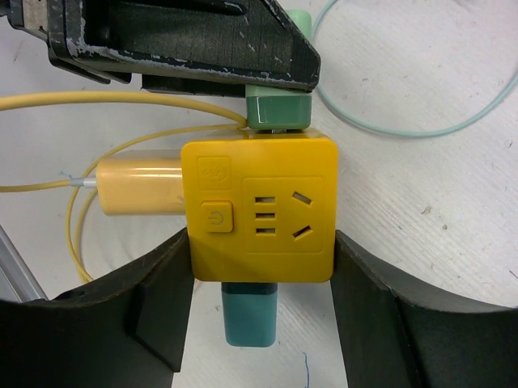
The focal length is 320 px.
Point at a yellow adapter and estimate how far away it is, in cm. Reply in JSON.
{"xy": [260, 191], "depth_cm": 11.7}
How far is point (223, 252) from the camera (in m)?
0.126
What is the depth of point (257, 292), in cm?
14.2
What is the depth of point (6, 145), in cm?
30.6
